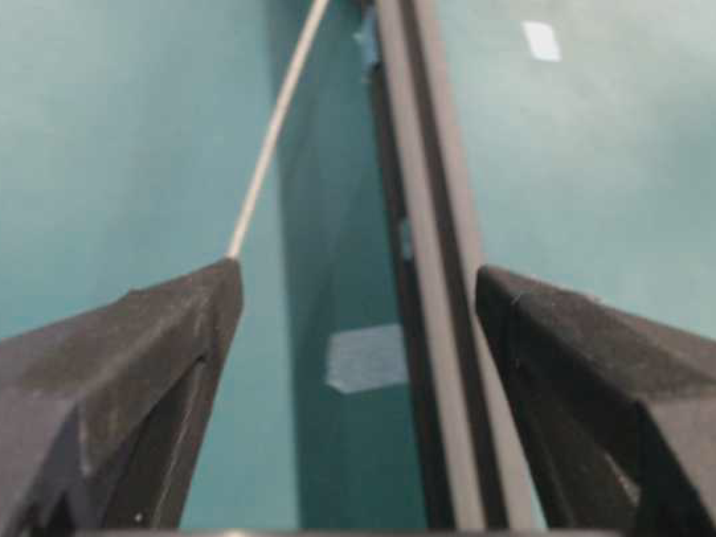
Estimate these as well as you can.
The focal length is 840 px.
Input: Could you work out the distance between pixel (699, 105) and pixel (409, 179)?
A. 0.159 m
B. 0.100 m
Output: A
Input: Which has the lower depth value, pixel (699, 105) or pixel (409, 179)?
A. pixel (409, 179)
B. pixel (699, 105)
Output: A
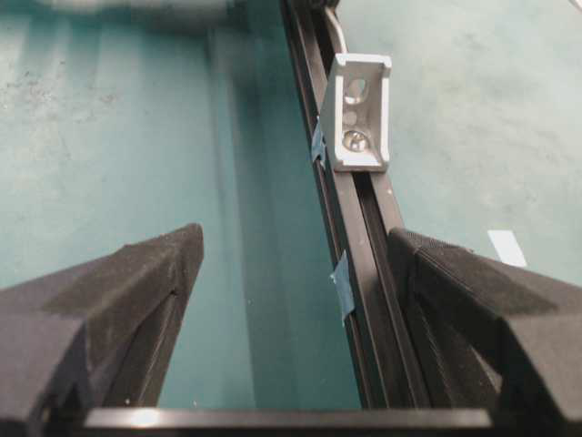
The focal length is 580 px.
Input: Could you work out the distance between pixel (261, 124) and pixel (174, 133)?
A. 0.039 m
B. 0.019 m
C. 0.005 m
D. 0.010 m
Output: A
